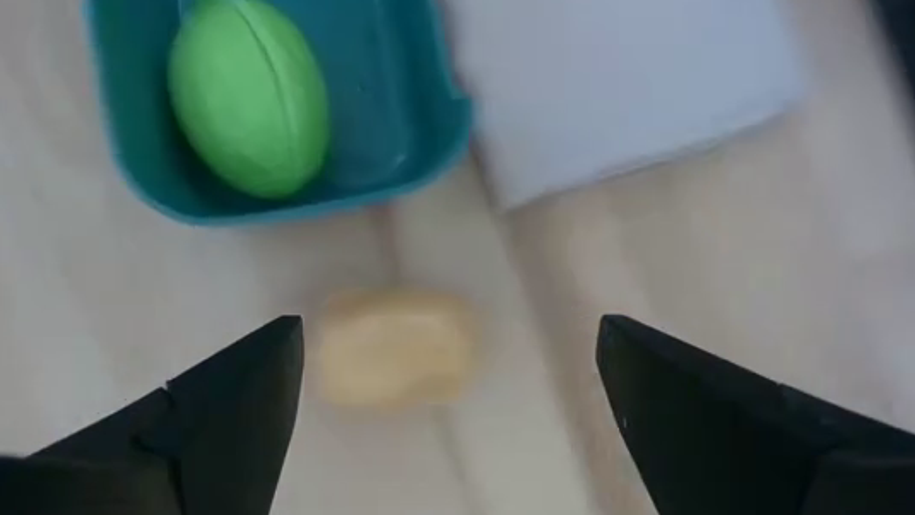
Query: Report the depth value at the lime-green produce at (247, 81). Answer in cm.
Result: 17.4 cm
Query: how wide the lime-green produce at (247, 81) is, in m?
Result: 0.057 m
